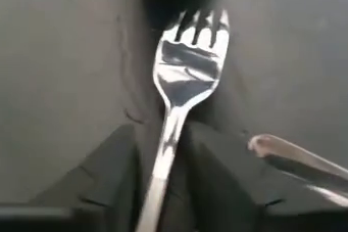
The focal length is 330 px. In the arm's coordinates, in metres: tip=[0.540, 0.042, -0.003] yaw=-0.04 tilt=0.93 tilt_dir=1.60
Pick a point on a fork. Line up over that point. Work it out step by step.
Fork: pixel (191, 63)
Going straight down, the gripper lands at: (163, 137)
Gap right in the image ≈ 0.009 m
Gap up in the image ≈ 0.014 m
Image right, in the arm's axes = (cos(yaw), sin(yaw)) = (cos(-0.04), sin(-0.04)) = (0.999, -0.040)
Image up, in the arm's axes = (-sin(yaw), cos(yaw)) = (0.040, 0.999)
Move = gap right · image right + gap up · image up = 0.009 · (0.999, -0.040) + 0.014 · (0.040, 0.999) = (0.010, 0.014) m
New position = tip + move = (0.540, 0.042) + (0.010, 0.014) = (0.550, 0.056) m
Distance to move = √(0.010² + 0.014²) = 0.017 m
Lined up before the move (within 0.02 m)? 0.017 < 0.02, so yes
